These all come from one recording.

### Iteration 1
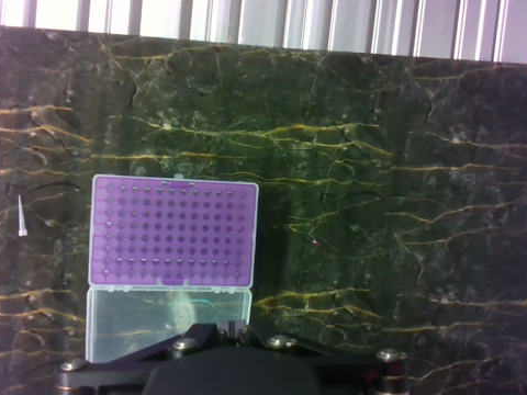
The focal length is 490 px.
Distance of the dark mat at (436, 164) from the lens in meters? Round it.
About 0.45 m from the camera.

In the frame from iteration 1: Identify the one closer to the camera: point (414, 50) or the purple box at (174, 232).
Looks like the purple box at (174, 232).


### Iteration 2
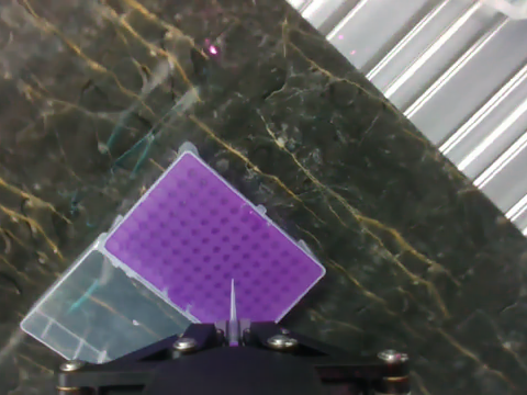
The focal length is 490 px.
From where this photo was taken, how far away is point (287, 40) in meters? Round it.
It's about 0.33 m away.

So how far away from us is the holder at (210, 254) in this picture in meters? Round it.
It's roughly 0.31 m from the lens.

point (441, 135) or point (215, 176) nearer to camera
Point (215, 176) sits closer.

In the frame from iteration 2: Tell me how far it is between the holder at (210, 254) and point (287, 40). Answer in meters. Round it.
~0.15 m

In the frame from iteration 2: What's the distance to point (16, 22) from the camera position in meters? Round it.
That's 0.30 m.

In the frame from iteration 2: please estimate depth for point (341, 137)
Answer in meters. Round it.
Roughly 0.35 m.

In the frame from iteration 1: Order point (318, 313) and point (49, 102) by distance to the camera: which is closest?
Point (49, 102), I think.

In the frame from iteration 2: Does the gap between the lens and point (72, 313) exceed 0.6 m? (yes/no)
No.

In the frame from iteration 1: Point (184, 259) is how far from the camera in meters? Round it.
Somewhere near 0.37 m.

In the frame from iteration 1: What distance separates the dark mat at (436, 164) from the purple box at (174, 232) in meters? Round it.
I'd say 0.24 m.

